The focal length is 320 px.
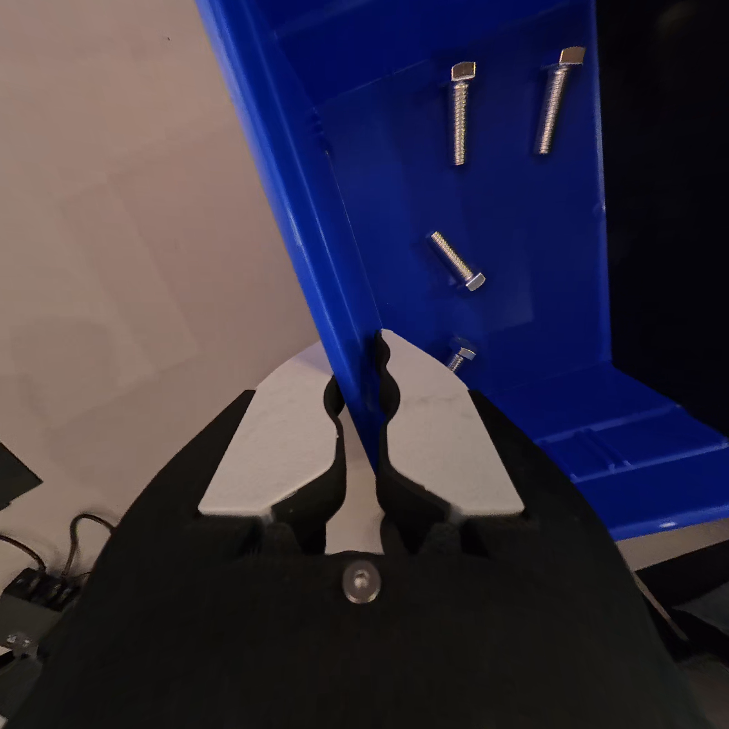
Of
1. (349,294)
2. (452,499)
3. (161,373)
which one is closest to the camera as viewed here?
(452,499)

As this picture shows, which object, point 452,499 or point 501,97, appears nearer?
point 452,499

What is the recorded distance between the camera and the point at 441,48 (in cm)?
14.1

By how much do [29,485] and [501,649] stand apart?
422 mm

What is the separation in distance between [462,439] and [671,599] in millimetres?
511

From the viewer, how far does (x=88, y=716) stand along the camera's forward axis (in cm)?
3.7

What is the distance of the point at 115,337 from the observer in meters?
0.20

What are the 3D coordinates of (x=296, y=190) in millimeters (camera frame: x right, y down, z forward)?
(-19, -49, 89)

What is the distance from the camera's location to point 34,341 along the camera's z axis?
0.654ft

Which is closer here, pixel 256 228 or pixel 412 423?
pixel 412 423

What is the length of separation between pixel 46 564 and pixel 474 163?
1.768 feet

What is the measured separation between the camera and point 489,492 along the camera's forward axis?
2.61 inches

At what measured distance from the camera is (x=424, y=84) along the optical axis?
14.8 cm

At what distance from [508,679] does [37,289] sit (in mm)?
272

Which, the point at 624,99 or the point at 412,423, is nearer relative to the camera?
the point at 412,423

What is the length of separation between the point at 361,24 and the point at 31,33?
157 mm

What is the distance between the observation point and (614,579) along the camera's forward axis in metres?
0.05

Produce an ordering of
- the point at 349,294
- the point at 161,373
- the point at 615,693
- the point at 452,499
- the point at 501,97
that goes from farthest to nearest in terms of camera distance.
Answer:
1. the point at 161,373
2. the point at 501,97
3. the point at 349,294
4. the point at 452,499
5. the point at 615,693

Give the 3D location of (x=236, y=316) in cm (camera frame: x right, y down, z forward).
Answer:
(-7.9, -3.0, 19.4)

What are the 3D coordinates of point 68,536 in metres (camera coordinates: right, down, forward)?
(-0.303, 0.175, 0.323)

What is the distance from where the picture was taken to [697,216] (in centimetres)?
12.6

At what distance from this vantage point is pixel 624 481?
14.1cm

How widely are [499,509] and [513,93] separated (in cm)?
18.6
